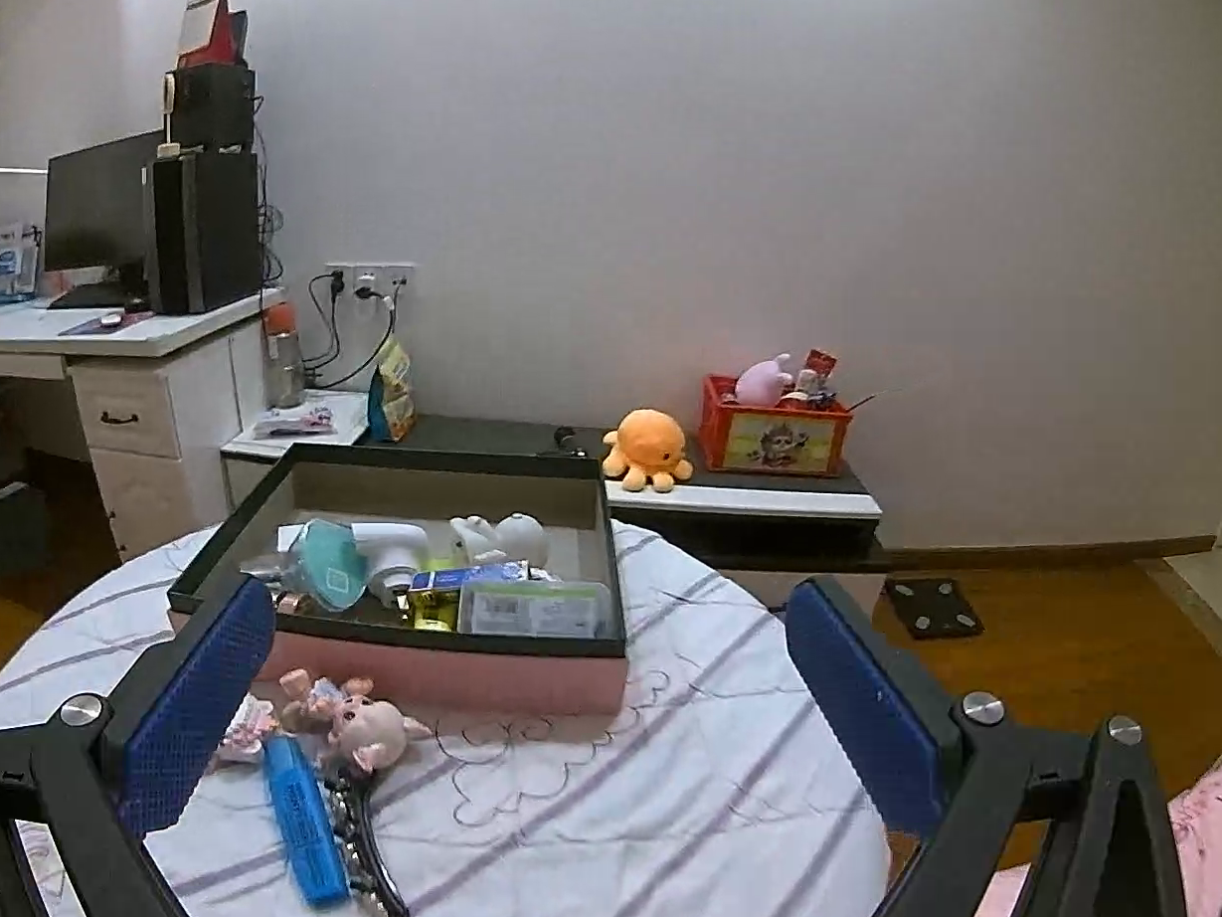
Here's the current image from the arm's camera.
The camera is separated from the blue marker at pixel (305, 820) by 0.232 metres.
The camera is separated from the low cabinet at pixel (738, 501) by 1.196 metres.
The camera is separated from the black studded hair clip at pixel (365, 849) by 0.224 metres.
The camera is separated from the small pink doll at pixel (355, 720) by 0.278 metres.
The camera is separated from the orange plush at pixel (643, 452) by 1.250 metres.
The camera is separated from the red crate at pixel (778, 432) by 1.281 metres.
